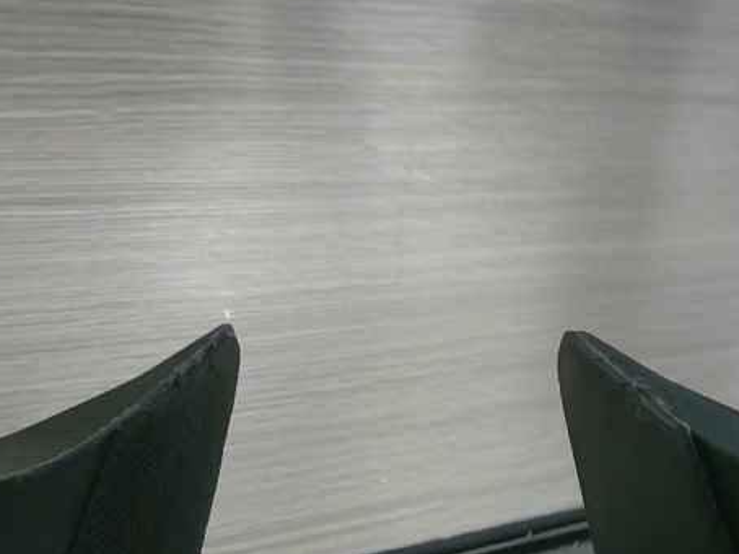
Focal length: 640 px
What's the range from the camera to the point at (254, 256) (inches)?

~11.1 inches

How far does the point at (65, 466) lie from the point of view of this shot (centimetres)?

~7.7 centimetres

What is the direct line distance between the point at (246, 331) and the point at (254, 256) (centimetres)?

~3.7 centimetres

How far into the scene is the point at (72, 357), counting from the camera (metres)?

~0.279 metres

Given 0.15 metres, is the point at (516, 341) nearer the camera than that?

no

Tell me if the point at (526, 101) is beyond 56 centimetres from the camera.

no

